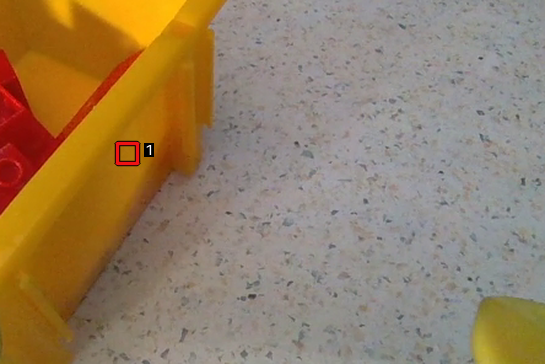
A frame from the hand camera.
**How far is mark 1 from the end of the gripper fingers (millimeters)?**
70 mm.

